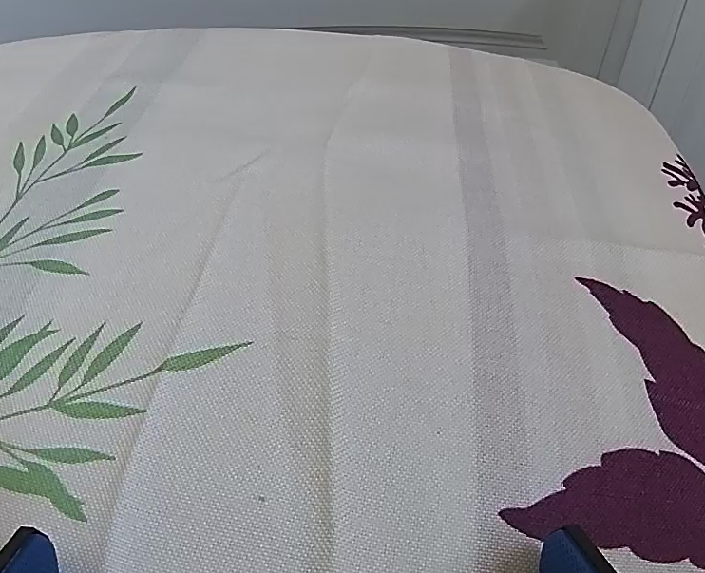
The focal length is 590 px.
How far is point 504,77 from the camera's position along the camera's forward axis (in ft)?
0.84

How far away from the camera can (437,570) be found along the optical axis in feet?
0.34

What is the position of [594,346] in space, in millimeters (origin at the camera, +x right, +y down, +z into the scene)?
(65, 14, 147)

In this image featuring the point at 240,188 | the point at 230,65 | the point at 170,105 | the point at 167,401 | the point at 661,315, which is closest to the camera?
the point at 167,401

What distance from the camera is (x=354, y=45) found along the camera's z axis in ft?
0.88

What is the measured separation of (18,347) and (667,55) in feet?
2.21

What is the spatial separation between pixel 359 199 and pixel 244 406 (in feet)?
0.26

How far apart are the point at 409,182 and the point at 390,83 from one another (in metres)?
0.07

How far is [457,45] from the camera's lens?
1.929 feet

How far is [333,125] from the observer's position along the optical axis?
0.21 metres

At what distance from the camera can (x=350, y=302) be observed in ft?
0.49

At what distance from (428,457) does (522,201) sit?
0.10 m

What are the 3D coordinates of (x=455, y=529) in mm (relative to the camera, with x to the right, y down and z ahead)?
(22, 48, 110)

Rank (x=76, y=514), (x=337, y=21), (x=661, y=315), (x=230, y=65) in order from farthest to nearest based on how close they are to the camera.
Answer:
(x=337, y=21) > (x=230, y=65) > (x=661, y=315) > (x=76, y=514)

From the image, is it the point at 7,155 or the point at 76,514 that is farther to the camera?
the point at 7,155

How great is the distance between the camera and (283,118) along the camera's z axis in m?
0.21

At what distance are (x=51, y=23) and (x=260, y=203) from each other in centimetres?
44.6

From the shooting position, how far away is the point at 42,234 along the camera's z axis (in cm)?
16.3

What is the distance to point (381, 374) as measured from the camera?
135 millimetres

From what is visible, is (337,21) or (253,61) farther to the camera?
(337,21)

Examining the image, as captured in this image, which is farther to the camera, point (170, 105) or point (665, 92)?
point (665, 92)

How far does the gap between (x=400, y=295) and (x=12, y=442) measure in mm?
103

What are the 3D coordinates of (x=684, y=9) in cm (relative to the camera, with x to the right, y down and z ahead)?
(36.0, -31.1, 51.0)
